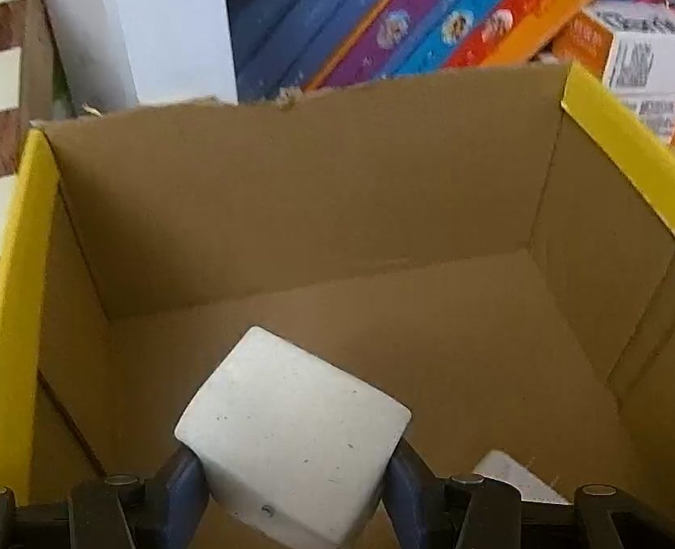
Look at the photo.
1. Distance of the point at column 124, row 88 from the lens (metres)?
0.227 m
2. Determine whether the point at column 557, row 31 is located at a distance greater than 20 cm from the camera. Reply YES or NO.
YES
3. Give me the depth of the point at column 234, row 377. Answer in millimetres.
145 mm
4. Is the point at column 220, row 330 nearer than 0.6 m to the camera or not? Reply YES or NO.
YES
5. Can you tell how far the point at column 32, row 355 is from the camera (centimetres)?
15.7 cm
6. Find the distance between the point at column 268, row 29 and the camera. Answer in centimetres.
30.4 cm
